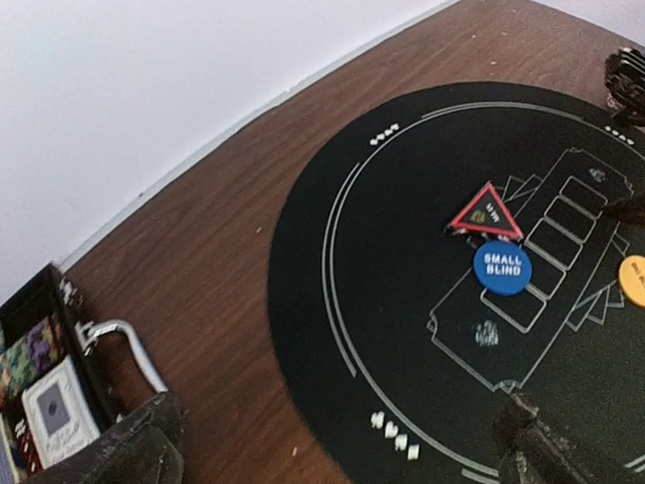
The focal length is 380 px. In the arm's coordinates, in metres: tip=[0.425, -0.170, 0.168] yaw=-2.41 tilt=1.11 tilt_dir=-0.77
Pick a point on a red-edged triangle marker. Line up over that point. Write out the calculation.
Red-edged triangle marker: pixel (486, 214)
Where the gripper would land: (371, 458)
Offset right in the picture ≈ 0.104 m
Offset up in the picture ≈ 0.182 m
Picture right, in the arm's axes = (cos(yaw), sin(yaw)) = (cos(-2.41), sin(-2.41)) = (-0.744, -0.668)
Picture up, in the arm's axes = (-sin(yaw), cos(yaw)) = (0.668, -0.744)
Move = offset right * picture right + offset up * picture up = 0.104 * (-0.744, -0.668) + 0.182 * (0.668, -0.744) = (0.044, -0.205) m
Goal = tip + move = (0.425, -0.170) + (0.044, -0.205) = (0.469, -0.375) m
Distance to move = sqrt(0.044^2 + (-0.205)^2) = 0.210 m
Already lined up (within 0.02 m)? 0.210 >= 0.02, so no
